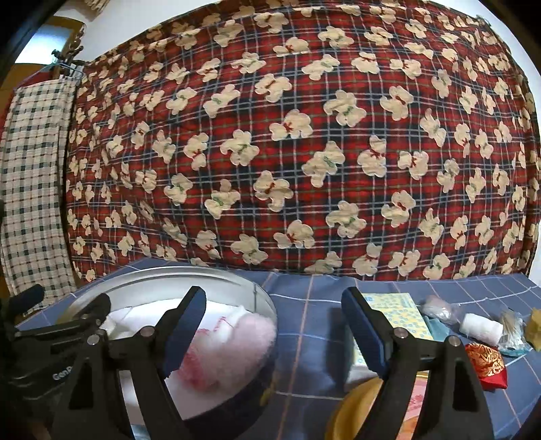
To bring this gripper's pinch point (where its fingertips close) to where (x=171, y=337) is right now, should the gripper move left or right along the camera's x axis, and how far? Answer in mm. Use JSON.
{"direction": "left", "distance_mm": 43}

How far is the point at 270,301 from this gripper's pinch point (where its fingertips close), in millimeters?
95

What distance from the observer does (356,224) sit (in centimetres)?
37.0

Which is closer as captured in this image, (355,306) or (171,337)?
(171,337)

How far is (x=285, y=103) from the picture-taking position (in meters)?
0.33

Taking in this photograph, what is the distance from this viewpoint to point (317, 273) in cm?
42.3

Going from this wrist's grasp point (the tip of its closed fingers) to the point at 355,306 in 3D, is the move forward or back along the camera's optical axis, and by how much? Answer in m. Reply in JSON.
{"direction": "back", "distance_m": 0.034}

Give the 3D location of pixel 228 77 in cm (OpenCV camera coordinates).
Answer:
(-9.6, -33.1, 34.5)

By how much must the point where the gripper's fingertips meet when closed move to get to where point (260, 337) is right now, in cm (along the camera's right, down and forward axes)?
(-1.1, 4.7, 2.2)

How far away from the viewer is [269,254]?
0.42 m

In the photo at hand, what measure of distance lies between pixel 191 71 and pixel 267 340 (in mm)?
555

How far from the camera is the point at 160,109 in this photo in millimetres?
372

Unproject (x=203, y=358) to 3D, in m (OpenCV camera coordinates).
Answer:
(-0.061, 0.110, 0.152)

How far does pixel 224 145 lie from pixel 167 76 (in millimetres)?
301

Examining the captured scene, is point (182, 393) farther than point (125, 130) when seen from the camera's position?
No

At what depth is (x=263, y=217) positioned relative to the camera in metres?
0.40

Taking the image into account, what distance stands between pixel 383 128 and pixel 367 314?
0.36 m

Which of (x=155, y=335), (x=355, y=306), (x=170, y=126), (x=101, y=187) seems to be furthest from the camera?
(x=101, y=187)

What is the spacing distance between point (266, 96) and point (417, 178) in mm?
328

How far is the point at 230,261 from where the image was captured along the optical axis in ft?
1.47

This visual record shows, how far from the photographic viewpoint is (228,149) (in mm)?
366

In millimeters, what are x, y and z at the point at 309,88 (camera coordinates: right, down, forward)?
(67, -266, 311)

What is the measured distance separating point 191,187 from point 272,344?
14.23 inches

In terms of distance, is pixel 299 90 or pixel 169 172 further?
pixel 169 172

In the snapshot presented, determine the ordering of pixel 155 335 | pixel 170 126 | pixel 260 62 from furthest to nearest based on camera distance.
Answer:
1. pixel 170 126
2. pixel 260 62
3. pixel 155 335

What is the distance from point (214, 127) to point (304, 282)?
0.35 meters

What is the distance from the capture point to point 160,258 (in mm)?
511
